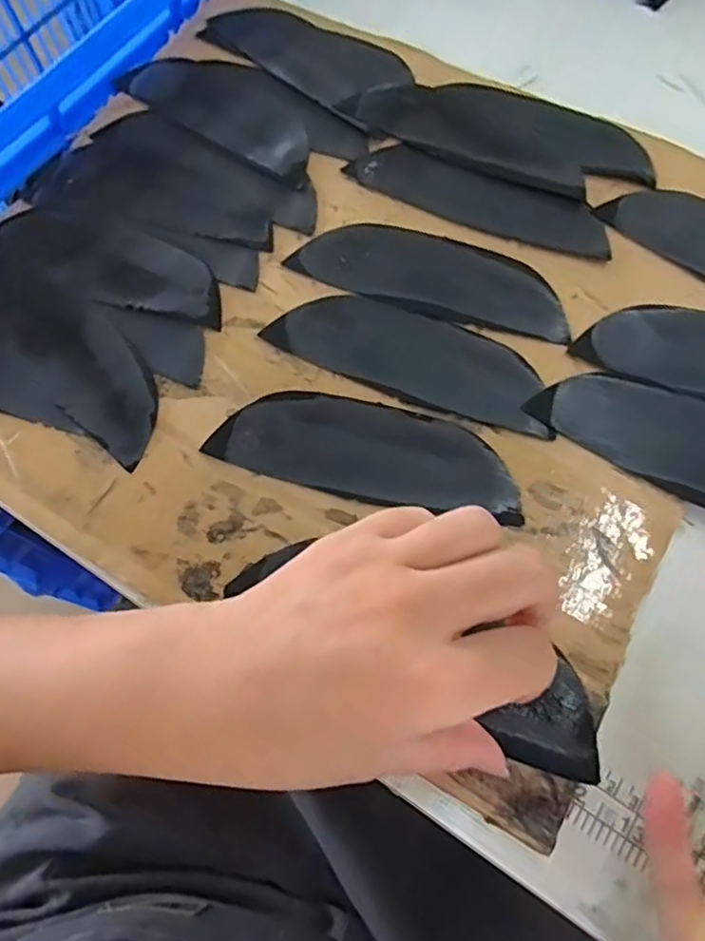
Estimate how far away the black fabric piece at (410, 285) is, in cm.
33.9
